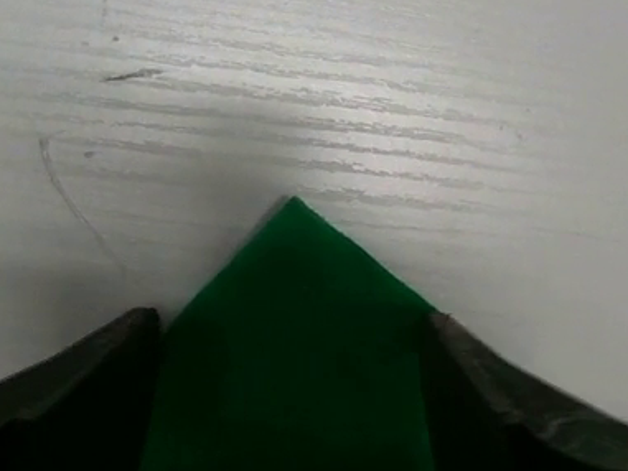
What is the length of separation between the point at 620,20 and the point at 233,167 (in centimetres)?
9.8

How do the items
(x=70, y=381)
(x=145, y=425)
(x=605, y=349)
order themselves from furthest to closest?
(x=605, y=349) > (x=145, y=425) > (x=70, y=381)

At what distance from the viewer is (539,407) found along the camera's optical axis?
8.8cm

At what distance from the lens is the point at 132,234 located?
147 mm

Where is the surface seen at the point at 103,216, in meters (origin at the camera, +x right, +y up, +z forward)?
(-0.048, 0.004, 0.146)

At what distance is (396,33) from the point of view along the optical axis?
0.15m

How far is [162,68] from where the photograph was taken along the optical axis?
144 millimetres

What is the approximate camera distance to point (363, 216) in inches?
6.01

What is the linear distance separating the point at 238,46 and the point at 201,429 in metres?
0.09

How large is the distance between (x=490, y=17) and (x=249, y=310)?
0.09 m

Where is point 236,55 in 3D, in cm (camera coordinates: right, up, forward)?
(-1.7, 4.0, 14.5)

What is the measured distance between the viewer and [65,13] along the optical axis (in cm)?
14.0

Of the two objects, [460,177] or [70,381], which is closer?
[70,381]

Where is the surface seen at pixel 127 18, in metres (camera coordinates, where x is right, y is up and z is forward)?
(-0.041, 0.047, 0.142)

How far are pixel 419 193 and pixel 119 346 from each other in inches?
3.00

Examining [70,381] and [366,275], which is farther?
[366,275]

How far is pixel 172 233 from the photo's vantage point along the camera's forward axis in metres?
0.15

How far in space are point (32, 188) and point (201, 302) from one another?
4.5 centimetres

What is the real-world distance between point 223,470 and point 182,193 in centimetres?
6.6

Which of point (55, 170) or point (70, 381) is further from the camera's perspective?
point (55, 170)

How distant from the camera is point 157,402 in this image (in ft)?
0.49

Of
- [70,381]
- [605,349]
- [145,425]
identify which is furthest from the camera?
[605,349]

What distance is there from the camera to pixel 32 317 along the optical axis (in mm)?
147
